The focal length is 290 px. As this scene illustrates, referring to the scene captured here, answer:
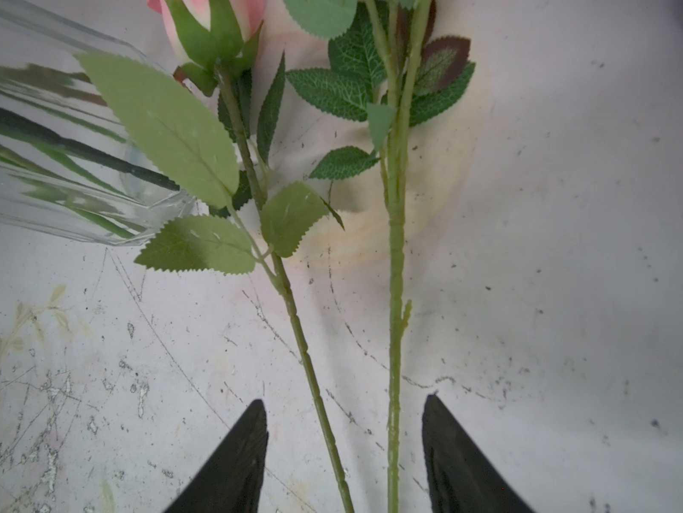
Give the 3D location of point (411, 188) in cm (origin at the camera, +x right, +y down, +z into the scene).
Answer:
(3.3, -3.0, 13.4)

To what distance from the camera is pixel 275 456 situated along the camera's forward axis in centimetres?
16.2

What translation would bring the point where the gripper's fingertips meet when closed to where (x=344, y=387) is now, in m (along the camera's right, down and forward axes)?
(0.001, 0.013, 0.050)

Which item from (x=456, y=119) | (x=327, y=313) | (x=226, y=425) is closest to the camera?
(x=456, y=119)

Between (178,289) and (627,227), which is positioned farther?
(178,289)

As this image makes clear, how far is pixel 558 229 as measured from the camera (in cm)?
11.1

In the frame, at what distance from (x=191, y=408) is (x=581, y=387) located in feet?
0.690

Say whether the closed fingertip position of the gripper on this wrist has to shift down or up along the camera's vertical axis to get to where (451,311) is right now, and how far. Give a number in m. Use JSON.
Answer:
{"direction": "up", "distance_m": 0.027}

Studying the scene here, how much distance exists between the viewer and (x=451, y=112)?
12.7 cm

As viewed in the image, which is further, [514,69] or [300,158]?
[300,158]

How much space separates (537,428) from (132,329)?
0.254m

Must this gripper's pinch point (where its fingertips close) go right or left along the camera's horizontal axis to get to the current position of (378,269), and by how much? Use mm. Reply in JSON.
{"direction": "right", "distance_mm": 18}

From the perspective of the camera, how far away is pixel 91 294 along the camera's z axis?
0.235 meters

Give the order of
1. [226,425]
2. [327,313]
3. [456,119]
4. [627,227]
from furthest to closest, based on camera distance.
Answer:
[226,425] > [327,313] > [456,119] > [627,227]

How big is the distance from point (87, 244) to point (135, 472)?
6.71 inches

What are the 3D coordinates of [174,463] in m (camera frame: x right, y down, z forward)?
(-0.112, 0.129, 0.194)

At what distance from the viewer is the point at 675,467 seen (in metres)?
0.098

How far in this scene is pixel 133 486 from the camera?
21.1cm

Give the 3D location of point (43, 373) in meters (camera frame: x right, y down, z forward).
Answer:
(-0.274, 0.100, 0.264)

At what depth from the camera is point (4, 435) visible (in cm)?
29.1

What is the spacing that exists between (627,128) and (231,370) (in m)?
0.215

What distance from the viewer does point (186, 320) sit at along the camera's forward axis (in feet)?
0.629

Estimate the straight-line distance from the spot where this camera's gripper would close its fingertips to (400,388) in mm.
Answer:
48

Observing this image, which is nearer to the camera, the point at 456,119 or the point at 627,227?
the point at 627,227

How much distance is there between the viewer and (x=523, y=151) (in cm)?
11.6

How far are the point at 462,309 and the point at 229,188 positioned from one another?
113mm

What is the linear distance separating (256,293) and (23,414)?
0.997ft
